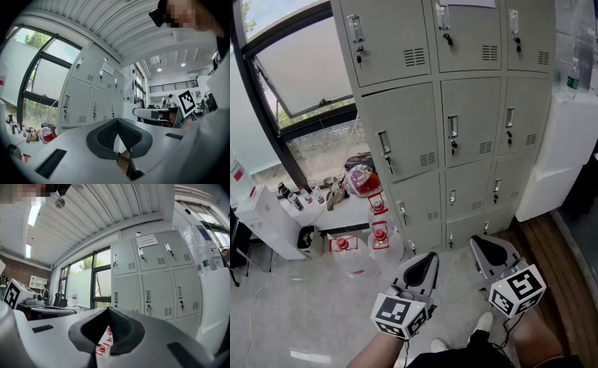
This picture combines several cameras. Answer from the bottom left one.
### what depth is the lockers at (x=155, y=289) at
approximately 0.49 meters

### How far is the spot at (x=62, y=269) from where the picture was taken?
approximately 2.86 meters

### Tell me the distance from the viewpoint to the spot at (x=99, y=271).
approximately 1.72 meters

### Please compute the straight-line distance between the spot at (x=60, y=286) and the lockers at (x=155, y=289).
approximately 3.89 meters

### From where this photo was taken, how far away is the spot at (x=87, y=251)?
approximately 1.92 meters

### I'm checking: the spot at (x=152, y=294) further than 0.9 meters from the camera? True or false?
false

